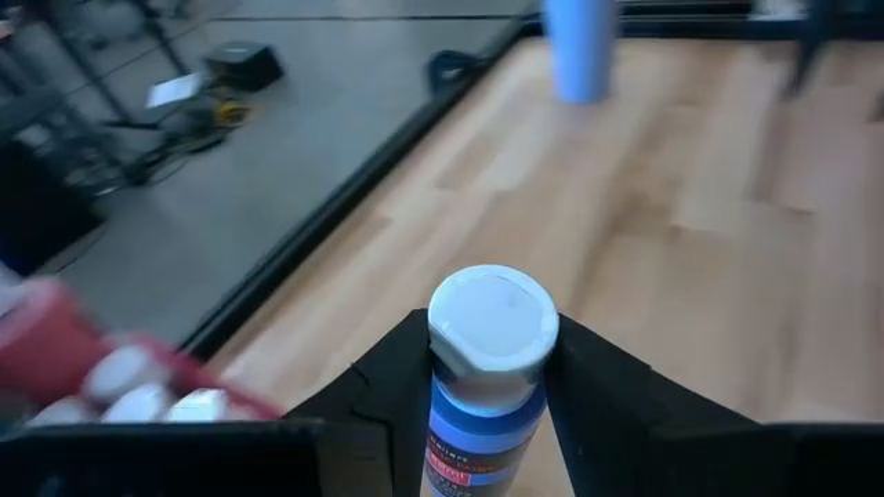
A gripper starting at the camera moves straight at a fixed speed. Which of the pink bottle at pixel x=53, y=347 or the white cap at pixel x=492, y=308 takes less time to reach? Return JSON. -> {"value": "the white cap"}
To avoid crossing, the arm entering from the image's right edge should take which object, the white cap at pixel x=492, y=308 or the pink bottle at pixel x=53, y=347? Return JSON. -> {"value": "the white cap"}
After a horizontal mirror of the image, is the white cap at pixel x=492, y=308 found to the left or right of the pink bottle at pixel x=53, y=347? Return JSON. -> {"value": "left"}
